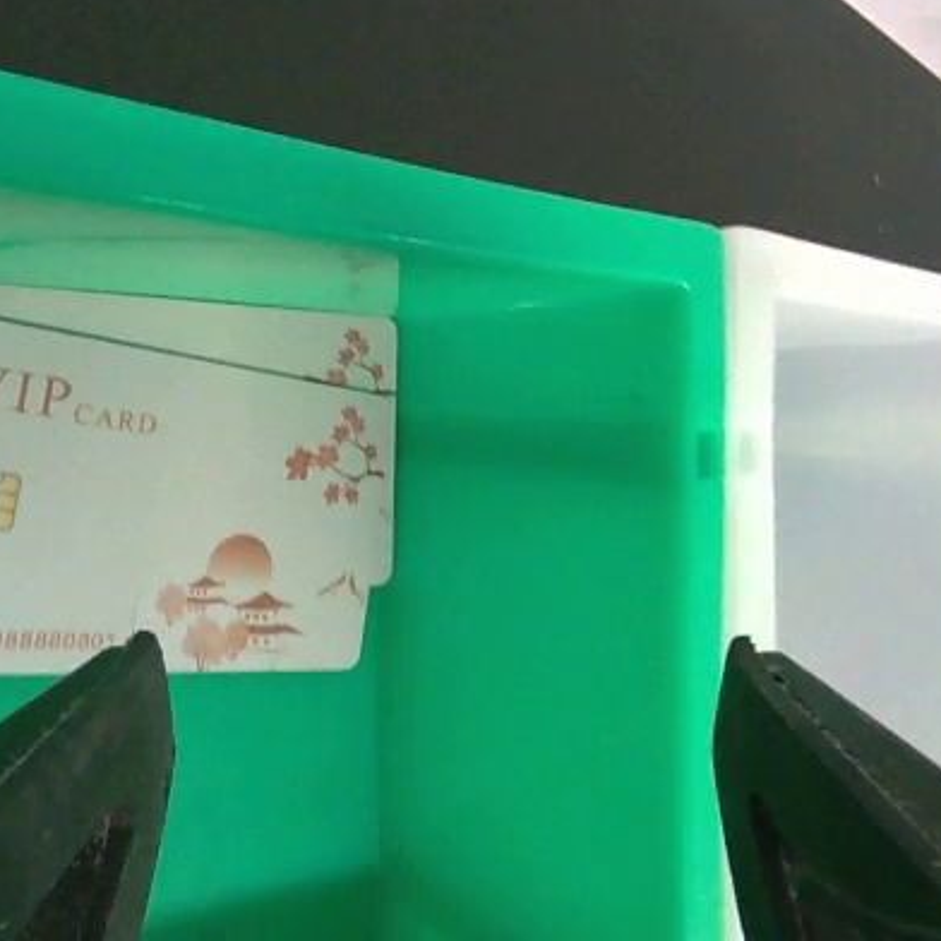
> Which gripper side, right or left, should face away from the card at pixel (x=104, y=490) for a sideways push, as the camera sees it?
Right.
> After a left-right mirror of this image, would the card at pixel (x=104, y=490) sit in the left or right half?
Right.
